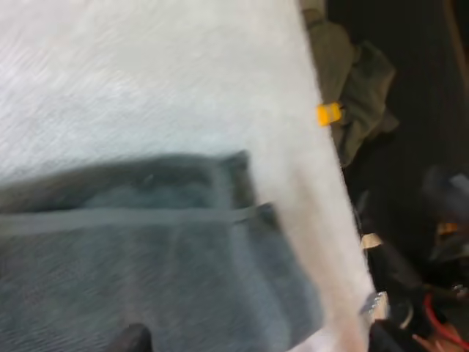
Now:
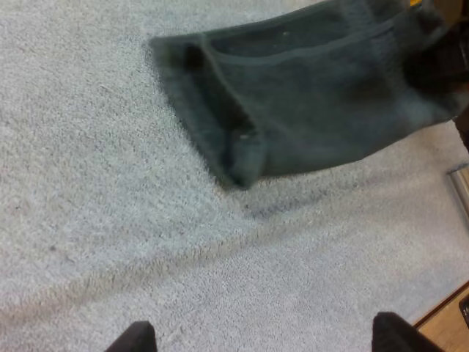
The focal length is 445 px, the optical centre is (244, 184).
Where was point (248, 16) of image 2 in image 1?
[228, 136]
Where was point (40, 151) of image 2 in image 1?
out of view
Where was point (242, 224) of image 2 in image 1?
out of view
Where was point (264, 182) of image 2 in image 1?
out of view
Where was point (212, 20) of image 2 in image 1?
[197, 148]
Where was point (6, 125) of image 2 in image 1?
out of view
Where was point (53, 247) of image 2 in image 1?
out of view
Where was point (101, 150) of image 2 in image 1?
out of view
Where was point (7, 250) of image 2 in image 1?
out of view
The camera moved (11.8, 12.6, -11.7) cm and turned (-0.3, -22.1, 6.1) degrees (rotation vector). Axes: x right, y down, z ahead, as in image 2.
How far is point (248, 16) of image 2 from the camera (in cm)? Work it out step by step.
Same point in image 1: (228, 136)
Lens distortion: small
With the camera's turn undone = (228, 136) rotated by (0.3, 22.1, -6.1) degrees = (400, 123)
Parallax in x = 400 - 248 = 152 px
Pixels from centre = 400 - 244 = 156 px
Depth = (focal length × move right - pixels from centre × move ahead) / parallax = (445 × 11.8 - 156 × (-11.7)) / 152 = (5251 - (-1825.2)) / 152 = 7076.2 / 152 = 46.6 cm
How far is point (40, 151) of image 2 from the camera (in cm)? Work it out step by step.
Same point in image 1: out of view, so can't triangulate
Depth ≈ 29.9 cm
